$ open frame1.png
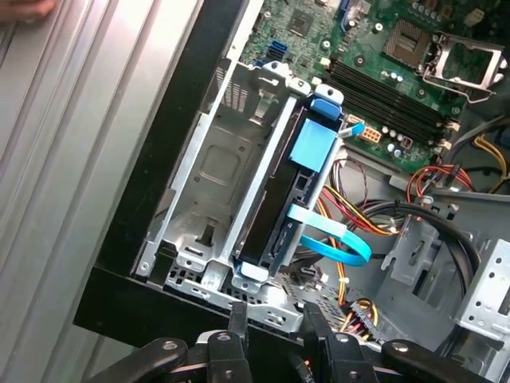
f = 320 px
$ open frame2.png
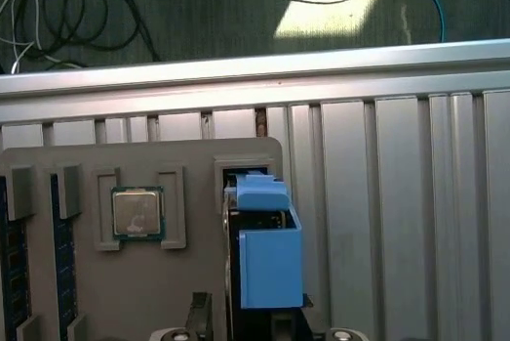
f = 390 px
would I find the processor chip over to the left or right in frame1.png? right
